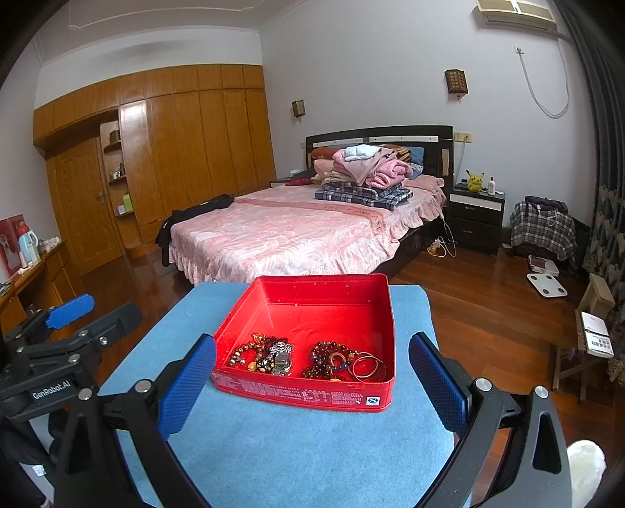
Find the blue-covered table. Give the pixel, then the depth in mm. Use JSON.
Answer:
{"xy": [274, 449], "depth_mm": 214}

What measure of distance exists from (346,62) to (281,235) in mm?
2491

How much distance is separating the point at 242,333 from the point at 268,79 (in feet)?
13.171

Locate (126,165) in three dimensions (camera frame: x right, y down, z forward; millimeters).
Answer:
(-2273, -1240, 2083)

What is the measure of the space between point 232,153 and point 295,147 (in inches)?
36.52

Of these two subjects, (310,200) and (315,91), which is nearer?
(310,200)

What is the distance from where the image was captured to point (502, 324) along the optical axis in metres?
0.914

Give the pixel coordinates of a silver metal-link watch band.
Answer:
(283, 362)

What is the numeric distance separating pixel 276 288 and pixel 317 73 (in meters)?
3.131

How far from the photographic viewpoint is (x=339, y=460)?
0.196 m

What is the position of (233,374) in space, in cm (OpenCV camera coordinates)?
(-9.7, 13.0, 26.0)

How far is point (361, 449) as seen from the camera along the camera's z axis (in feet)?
0.671

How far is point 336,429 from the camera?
234 millimetres

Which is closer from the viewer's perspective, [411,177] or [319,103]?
[411,177]

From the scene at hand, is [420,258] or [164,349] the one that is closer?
[164,349]

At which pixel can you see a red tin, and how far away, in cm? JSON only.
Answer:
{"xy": [375, 313], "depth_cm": 41.3}

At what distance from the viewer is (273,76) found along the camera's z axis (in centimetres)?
282.2

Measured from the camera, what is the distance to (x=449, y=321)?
103.6cm

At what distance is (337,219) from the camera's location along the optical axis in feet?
3.770

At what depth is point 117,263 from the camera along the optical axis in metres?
2.532
